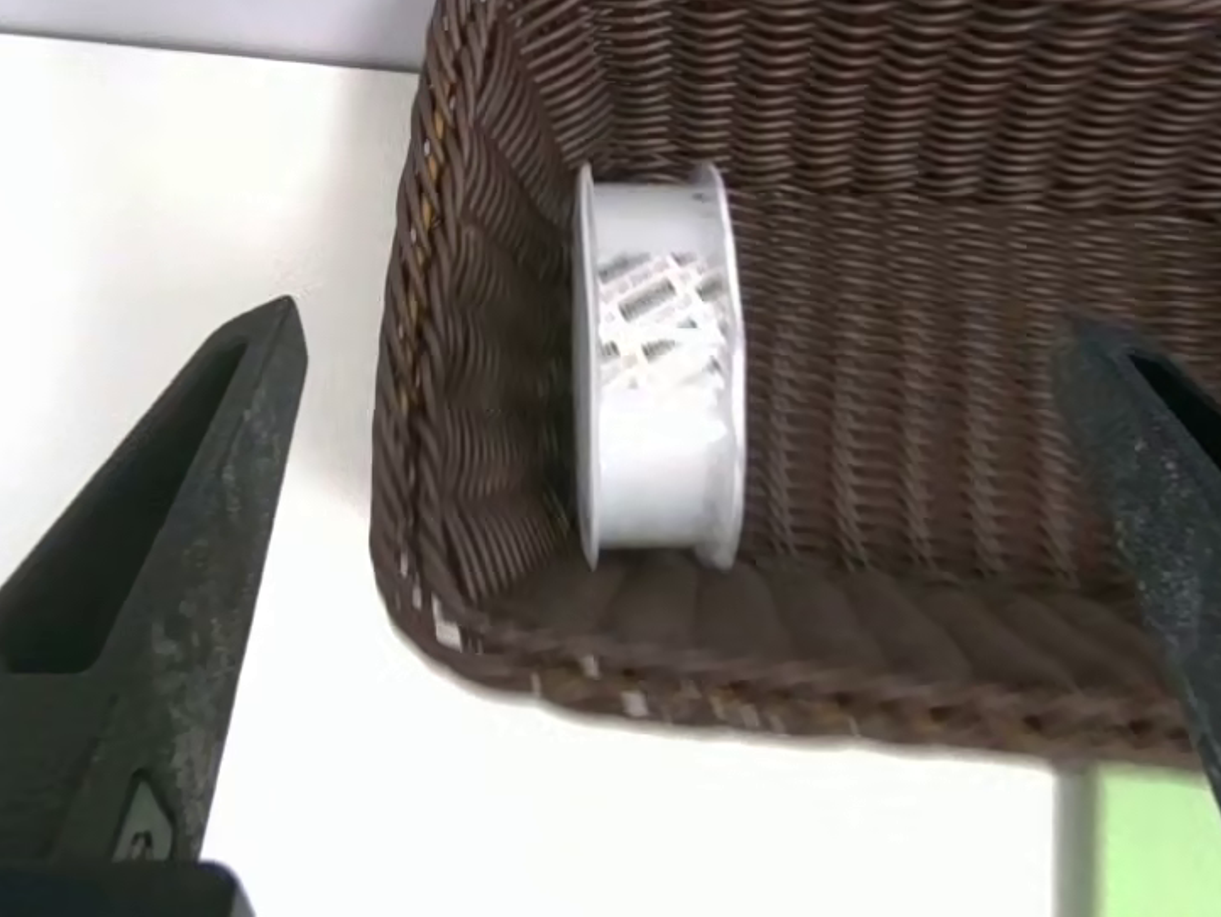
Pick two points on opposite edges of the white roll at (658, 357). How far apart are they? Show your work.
True span ~ 8.9 cm
Edge pixels: (658, 183), (658, 547)
Span in pixels = 547 - 183 = 364 px
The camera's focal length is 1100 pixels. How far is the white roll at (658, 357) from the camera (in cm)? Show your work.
Distance = focal length * true span / span in pixels = 1100 * 8.9 / 364 = 26.9 cm
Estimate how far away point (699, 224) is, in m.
0.257
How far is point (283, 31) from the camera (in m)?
0.382
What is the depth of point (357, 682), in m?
0.345
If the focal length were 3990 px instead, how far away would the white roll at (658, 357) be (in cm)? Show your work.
Distance = focal length * true span / span in pixels = 3990 * 8.9 / 364 = 97.6 cm
